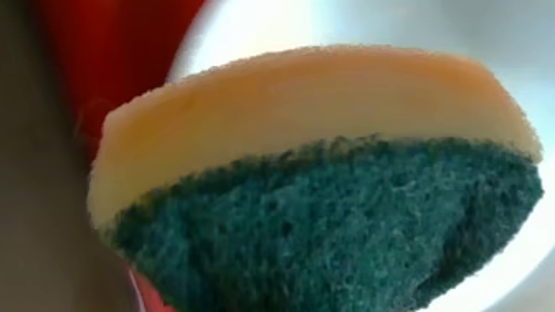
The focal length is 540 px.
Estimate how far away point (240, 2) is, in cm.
16.2
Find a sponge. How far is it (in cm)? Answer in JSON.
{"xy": [319, 203], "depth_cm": 6.4}
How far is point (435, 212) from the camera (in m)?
0.07
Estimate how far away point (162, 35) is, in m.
0.16
